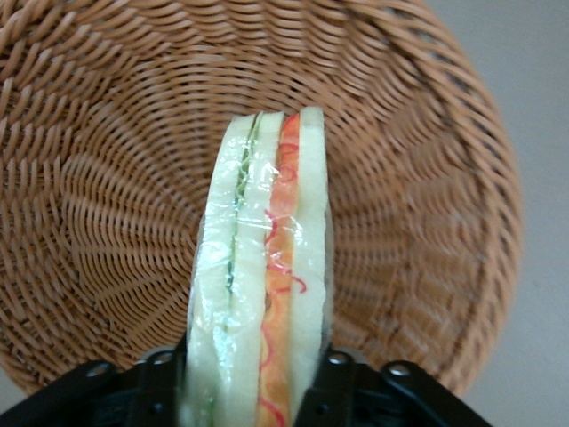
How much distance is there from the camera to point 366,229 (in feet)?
0.665

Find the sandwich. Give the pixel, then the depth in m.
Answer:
(262, 276), 0.123 m

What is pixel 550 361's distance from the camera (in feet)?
0.751

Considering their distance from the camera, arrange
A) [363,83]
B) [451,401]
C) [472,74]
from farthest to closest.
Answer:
[363,83] → [472,74] → [451,401]

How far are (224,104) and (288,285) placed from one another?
11.9 cm

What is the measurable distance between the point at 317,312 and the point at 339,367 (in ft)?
0.062

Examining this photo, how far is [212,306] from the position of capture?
0.398ft

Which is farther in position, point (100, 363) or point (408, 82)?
point (408, 82)

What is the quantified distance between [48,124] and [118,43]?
0.062 m

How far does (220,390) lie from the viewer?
0.115m

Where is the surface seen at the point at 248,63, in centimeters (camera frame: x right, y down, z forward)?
(-2.1, -8.4, 18.7)

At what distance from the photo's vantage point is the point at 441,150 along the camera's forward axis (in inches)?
6.39

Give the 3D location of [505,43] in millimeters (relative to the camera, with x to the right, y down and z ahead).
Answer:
(116, -93, 182)

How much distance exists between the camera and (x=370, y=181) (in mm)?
195

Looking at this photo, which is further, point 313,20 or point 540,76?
point 540,76

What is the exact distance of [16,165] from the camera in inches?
7.53

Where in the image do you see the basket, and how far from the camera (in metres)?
(107, 204), 0.211 metres

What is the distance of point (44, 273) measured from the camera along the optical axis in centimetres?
21.8

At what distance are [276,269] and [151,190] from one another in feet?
0.403
